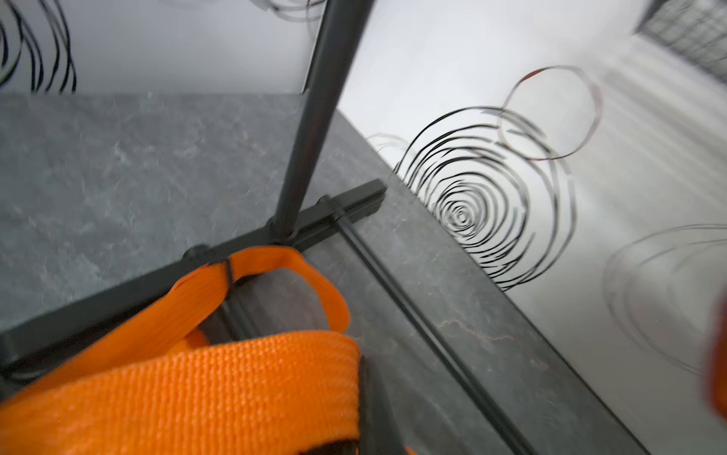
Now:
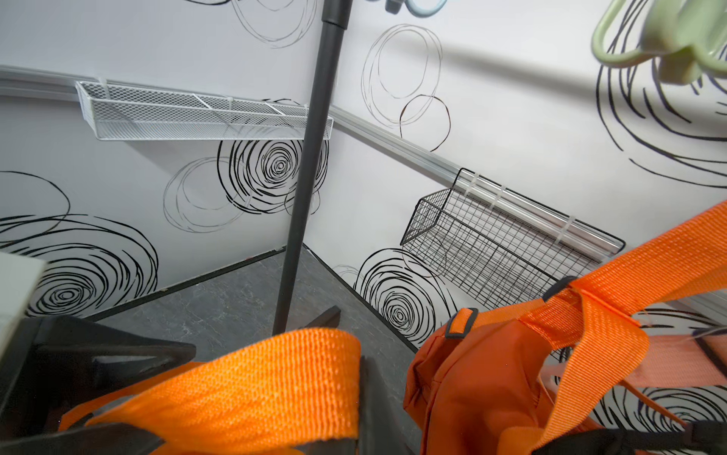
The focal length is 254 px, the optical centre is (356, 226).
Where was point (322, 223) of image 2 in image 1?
[361, 61]
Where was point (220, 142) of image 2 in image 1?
out of view
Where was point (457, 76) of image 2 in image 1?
out of view
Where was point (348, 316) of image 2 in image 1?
[391, 202]
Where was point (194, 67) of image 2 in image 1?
out of view
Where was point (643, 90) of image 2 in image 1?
out of view
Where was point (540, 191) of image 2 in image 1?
out of view
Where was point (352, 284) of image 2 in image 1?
[394, 165]
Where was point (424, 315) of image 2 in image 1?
[506, 219]
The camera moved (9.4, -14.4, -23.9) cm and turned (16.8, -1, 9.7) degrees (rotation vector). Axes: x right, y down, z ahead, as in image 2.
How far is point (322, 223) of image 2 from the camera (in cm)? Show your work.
Same point in image 1: (361, 61)
Lens distortion: small, but non-square pixels can throw off triangulation
Depth ≈ 84.9 cm
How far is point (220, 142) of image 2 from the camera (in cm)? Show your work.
Same point in image 1: out of view, so can't triangulate
Depth ≈ 57.6 cm
